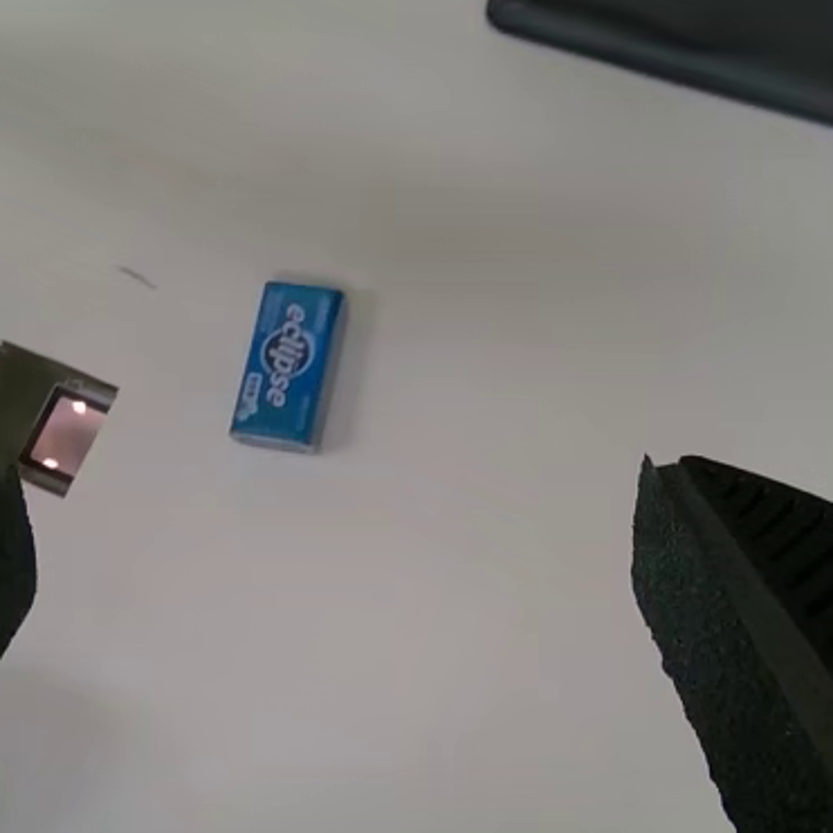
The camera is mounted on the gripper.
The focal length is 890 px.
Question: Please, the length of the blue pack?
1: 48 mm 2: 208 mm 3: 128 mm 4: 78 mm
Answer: 4

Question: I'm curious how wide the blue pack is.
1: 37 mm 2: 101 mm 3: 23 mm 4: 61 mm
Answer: 1

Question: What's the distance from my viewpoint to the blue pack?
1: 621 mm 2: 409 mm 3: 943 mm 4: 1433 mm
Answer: 2

